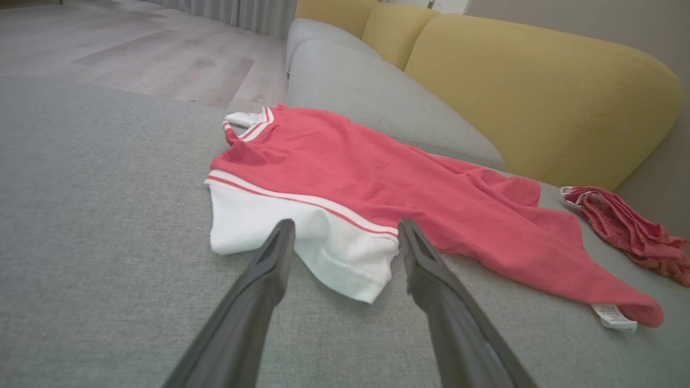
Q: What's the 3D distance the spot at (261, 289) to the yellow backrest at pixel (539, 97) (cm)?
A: 87.8 cm
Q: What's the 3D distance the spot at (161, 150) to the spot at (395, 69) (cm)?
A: 124.7 cm
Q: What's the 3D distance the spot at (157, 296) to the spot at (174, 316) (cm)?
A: 1.5 cm
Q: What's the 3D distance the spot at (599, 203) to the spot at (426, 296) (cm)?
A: 45.9 cm
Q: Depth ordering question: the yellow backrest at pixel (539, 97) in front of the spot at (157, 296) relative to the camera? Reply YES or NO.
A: NO
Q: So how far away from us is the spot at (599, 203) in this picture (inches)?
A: 14.8 in
